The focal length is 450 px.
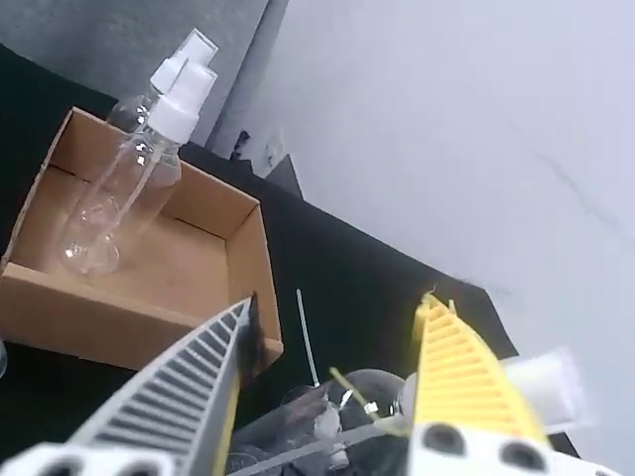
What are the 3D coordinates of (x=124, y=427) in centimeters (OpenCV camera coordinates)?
(-3.2, 3.5, 8.1)

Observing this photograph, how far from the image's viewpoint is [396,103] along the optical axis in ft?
3.57

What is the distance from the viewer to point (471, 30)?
3.285 ft

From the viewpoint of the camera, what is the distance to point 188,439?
81mm

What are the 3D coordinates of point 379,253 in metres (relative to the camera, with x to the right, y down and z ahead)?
(0.100, 0.028, 0.609)

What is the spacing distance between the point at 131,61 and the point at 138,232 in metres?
0.31

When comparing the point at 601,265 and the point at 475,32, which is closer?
the point at 601,265

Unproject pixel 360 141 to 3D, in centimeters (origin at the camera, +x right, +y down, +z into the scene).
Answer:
(13.8, -23.0, 113.0)

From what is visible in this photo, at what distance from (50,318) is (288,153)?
1136mm

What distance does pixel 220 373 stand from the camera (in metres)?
0.10

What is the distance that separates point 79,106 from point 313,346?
0.30m

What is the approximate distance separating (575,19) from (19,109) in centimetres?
91.4

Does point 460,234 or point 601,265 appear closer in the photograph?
point 601,265

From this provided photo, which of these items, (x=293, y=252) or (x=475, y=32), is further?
(x=475, y=32)

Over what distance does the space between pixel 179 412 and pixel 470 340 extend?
6.6 cm

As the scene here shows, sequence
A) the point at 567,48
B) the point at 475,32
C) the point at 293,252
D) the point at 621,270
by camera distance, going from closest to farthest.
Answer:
the point at 293,252 < the point at 621,270 < the point at 567,48 < the point at 475,32

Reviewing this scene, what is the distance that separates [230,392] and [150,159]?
7.41 inches

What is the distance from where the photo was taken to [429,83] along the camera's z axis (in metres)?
1.03

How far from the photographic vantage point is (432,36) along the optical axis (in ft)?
3.55

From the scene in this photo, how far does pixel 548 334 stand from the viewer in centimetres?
69.4

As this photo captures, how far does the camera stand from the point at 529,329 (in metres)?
0.72

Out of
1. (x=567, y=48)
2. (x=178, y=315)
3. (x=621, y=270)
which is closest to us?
(x=178, y=315)

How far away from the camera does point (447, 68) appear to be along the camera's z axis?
100.8cm
